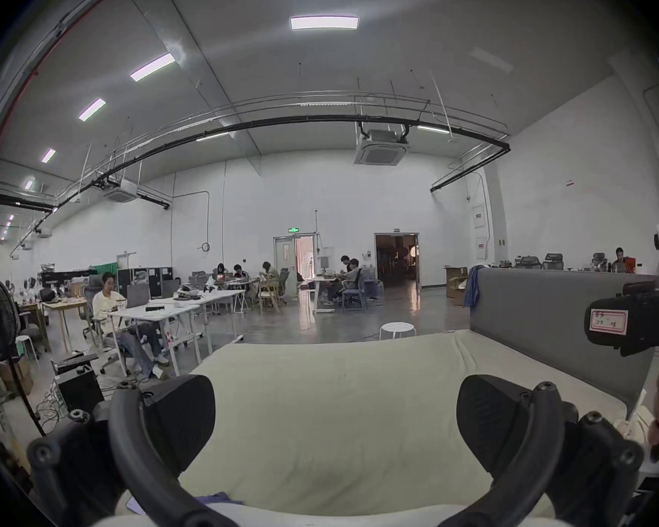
Am I right that the surface at (452,237) is closer to the camera than the surface at (375,139), or not? Write 1 for yes and 0 for no.
0

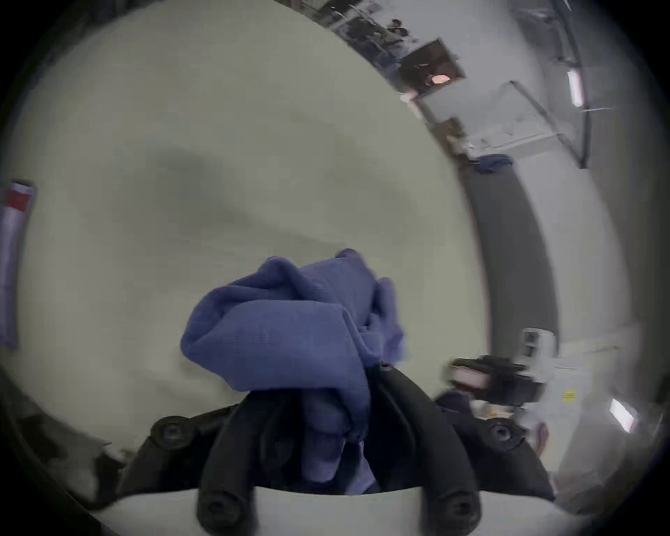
Am I right that the surface at (436,236) is closer to the camera than the surface at (390,185), or not? Write 1 for yes and 0 for no.
0

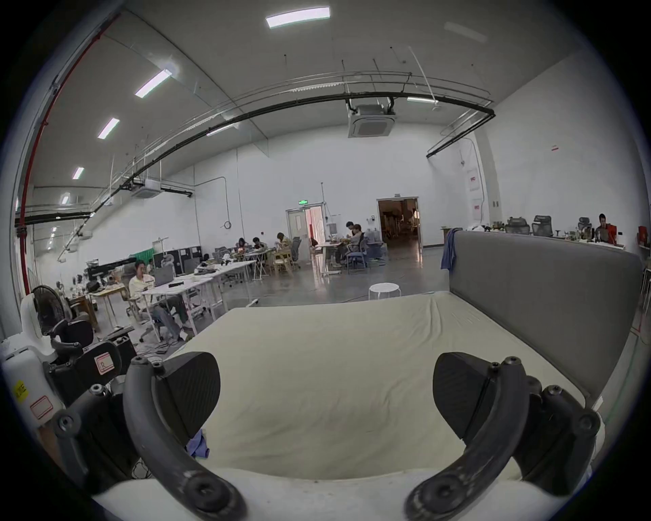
Am I right that the surface at (327,141) is closer to the camera than the surface at (221,118), or not? Write 1 for yes and 0 for no.
0

